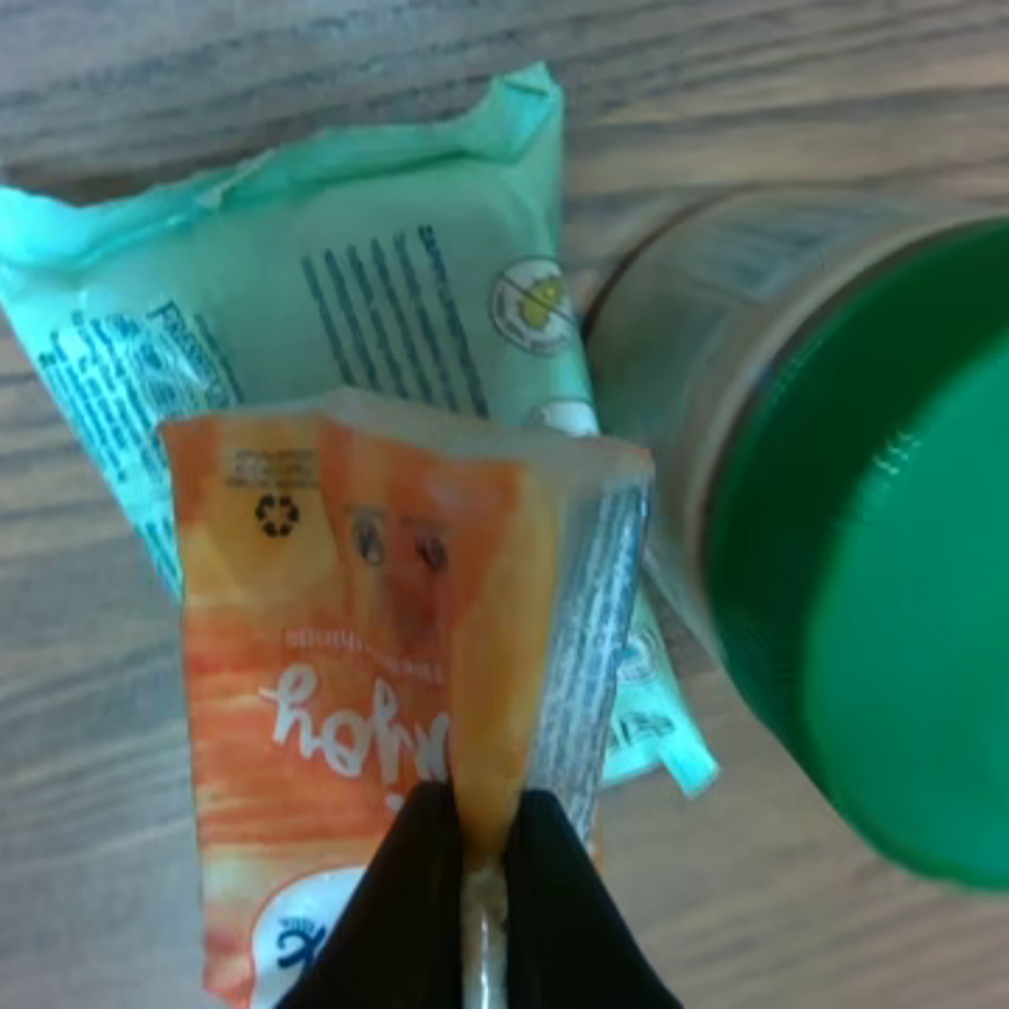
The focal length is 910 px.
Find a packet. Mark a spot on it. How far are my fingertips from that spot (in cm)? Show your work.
Where the fingertips would meet: pixel (494, 834), depth ≈ 9.5 cm
Packet: pixel (340, 264), depth ≈ 11.4 cm
Ahead = object depth − fingertip depth = 11.4 − 9.5 = 1.9 cm
Right of the fingertips ≈ -1.9 cm
Down from the fingertips ≈ -6.4 cm
Distance = √(ahead² + right² + down²) = √(1.9² + (-1.9)² + (-6.4)²) = 6.9 cm
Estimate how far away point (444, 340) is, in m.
0.116
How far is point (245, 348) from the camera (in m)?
0.117
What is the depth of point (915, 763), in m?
0.084
